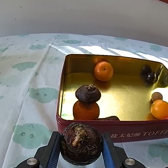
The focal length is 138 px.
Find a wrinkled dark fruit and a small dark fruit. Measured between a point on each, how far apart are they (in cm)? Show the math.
Wrinkled dark fruit: pixel (87, 93), depth ~ 19.0 cm
Small dark fruit: pixel (151, 77), depth ~ 29.8 cm
Gap across the image ~ 16.6 cm
Depth gap = 29.8 - 19.0 = 10.8 cm
Distance = sqrt(gap across the image**2 + depth gap**2) = sqrt(16.6**2 + 10.8**2) = 19.8 cm
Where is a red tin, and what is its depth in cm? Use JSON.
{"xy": [124, 133], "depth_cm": 17.6}
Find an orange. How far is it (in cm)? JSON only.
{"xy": [86, 110], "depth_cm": 19.5}
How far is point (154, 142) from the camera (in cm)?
19.0
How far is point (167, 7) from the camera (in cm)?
48.5
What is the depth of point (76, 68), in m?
0.305
